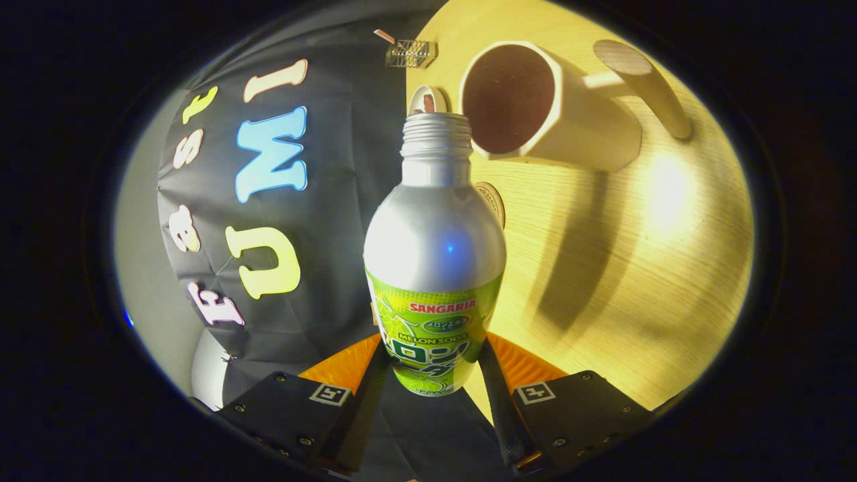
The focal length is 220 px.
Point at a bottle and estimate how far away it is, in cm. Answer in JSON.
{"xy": [436, 243], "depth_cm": 7.2}
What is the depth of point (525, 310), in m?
0.262
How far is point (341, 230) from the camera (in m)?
0.693
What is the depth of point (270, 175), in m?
0.549
